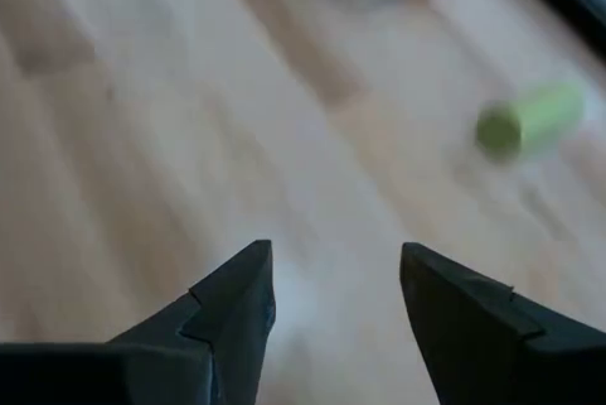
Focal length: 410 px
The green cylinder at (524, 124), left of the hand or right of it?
Right

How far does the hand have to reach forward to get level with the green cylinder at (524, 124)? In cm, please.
14.2 cm

